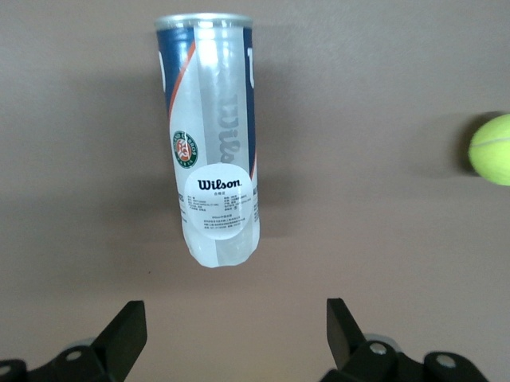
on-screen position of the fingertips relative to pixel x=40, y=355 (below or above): above
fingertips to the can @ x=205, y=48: 17.3 centimetres
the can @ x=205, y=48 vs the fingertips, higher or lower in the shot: higher
